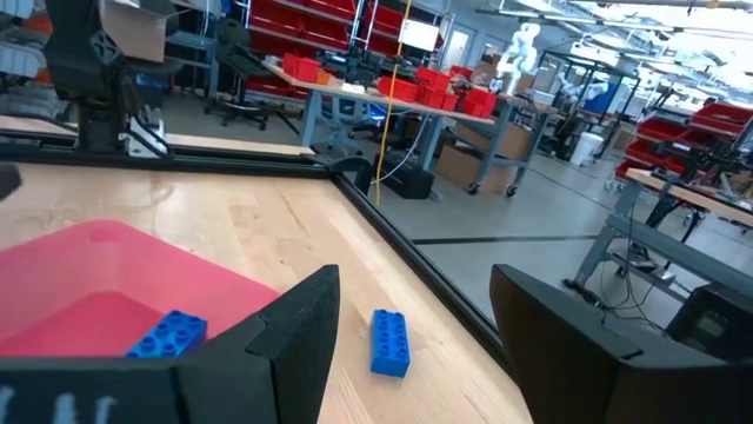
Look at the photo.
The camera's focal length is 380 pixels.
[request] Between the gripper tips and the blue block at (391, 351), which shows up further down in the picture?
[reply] the blue block at (391, 351)
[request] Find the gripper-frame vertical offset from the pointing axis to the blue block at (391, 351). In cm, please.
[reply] down by 17.6 centimeters
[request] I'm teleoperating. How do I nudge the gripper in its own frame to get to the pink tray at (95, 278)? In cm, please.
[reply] left by 25.4 centimeters, down by 11.0 centimeters, forward by 18.8 centimeters
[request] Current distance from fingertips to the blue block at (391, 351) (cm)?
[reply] 24.9 centimeters
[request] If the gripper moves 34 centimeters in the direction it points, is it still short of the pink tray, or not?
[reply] no
